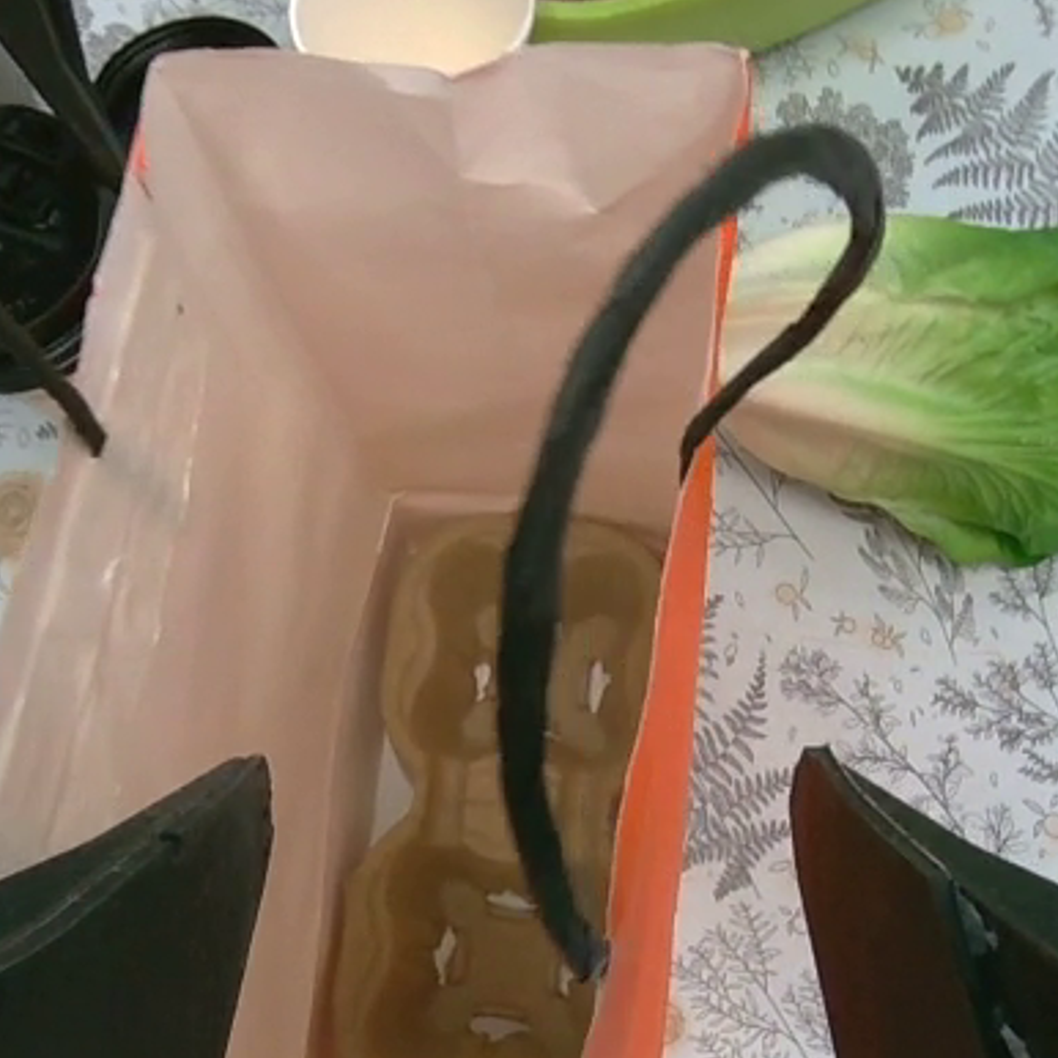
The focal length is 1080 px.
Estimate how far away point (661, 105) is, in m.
0.19
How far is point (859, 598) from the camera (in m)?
0.43
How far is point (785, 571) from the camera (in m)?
0.44
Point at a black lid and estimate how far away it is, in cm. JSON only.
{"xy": [1, 179], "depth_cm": 31.7}
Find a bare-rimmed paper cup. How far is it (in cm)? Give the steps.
Pixel: (445, 23)
Edges: (291, 24), (530, 24)
Span in pixels = 530 - 291 = 239 px
Real span ≈ 8.6 cm
Depth = focal length × real span / span in pixels = 1080 × 8.6 / 239 = 38.9 cm
